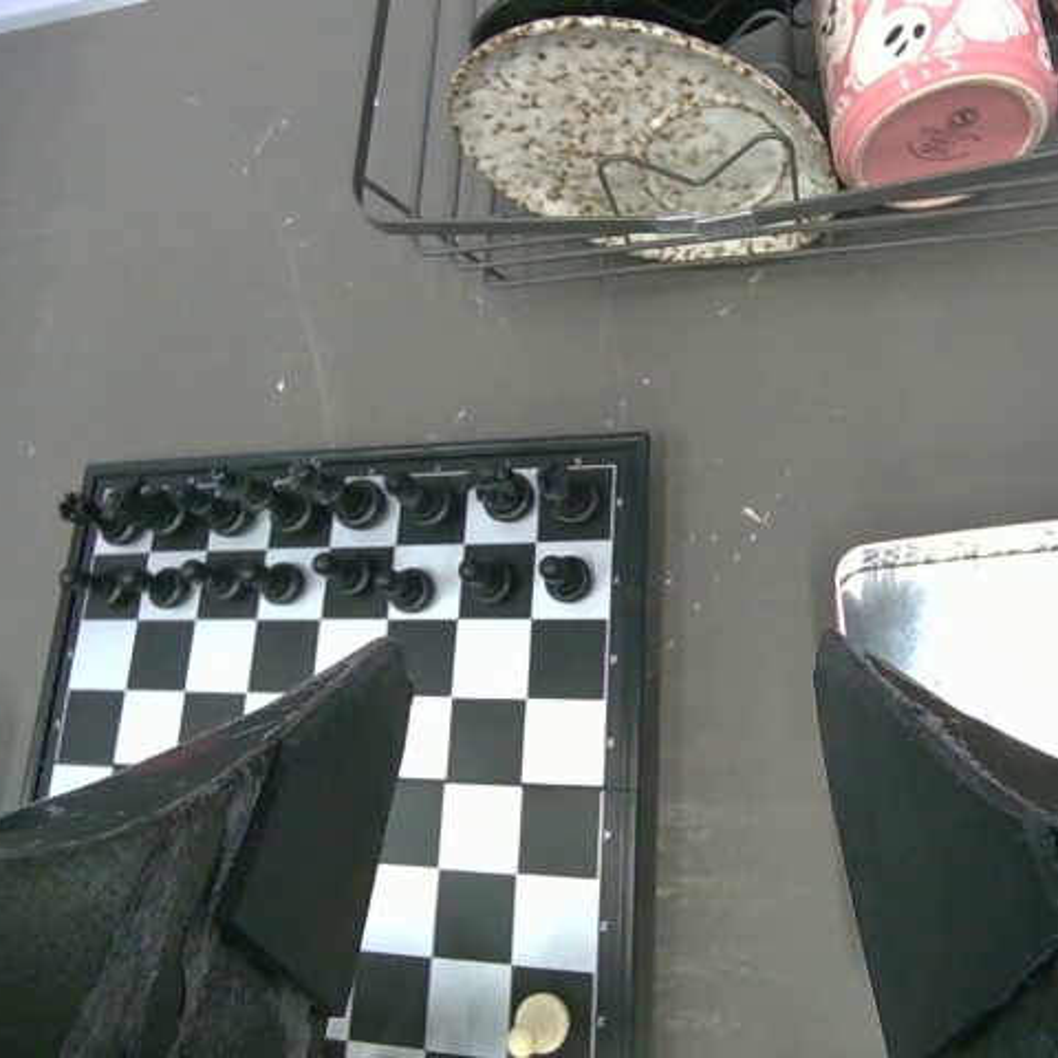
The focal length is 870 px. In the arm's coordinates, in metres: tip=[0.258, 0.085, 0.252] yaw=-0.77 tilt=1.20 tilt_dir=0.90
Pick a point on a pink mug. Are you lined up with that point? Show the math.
Pink mug: at (940, 87)
Spot straight below the gripper: (756, 749)
Gap right in the picture ≈ 0.088 m
Gap up in the picture ≈ 0.225 m
Picture right, in the arm's axes = (cos(yaw), sin(yaw)) = (cos(-0.77), sin(-0.77)) = (0.718, -0.696)
Picture up, in the arm's axes = (-sin(yaw), cos(yaw)) = (0.696, 0.718)
Move = gap right * picture right + gap up * picture up = 0.088 * (0.718, -0.696) + 0.225 * (0.696, 0.718) = (0.220, 0.100) m
New position = tip + move = (0.258, 0.085) + (0.220, 0.100) = (0.478, 0.185) m
Distance to move = sqrt(0.220^2 + 0.100^2) = 0.242 m
Lined up (within 0.02 m)? 0.242 >= 0.02, so no
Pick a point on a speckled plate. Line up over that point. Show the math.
Speckled plate: at (554, 98)
Spot straight below the gripper: (756, 749)
Gap right in the picture ≈ -0.060 m
Gap up in the picture ≈ 0.255 m
Picture right, in the arm's axes = (cos(yaw), sin(yaw)) = (cos(-0.77), sin(-0.77)) = (0.718, -0.696)
Picture up, in the arm's axes = (-sin(yaw), cos(yaw)) = (0.696, 0.718)
Move = gap right * picture right + gap up * picture up = -0.060 * (0.718, -0.696) + 0.255 * (0.696, 0.718) = (0.134, 0.225) m
New position = tip + move = (0.258, 0.085) + (0.134, 0.225) = (0.392, 0.310) m
Distance to move = sqrt(0.134^2 + 0.225^2) = 0.262 m
Lined up before moving (within 0.02 m)? 0.262 >= 0.02, so no
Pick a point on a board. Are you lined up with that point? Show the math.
Board: at (514, 887)
Spot straight below the gripper: (756, 749)
Gap right in the picture ≈ -0.101 m
Gap up in the picture ≈ -0.056 m
Picture right, in the arm's axes = (cos(yaw), sin(yaw)) = (cos(-0.77), sin(-0.77)) = (0.718, -0.696)
Picture up, in the arm's axes = (-sin(yaw), cos(yaw)) = (0.696, 0.718)
Move = gap right * picture right + gap up * picture up = -0.101 * (0.718, -0.696) + (-0.056) * (0.696, 0.718) = (-0.111, 0.030) m
New position = tip + move = (0.258, 0.085) + (-0.111, 0.030) = (0.147, 0.115) m
Distance to move = sqrt((-0.111)^2 + 0.030^2) = 0.115 m
Lined up (within 0.02 m)? 0.115 >= 0.02, so no
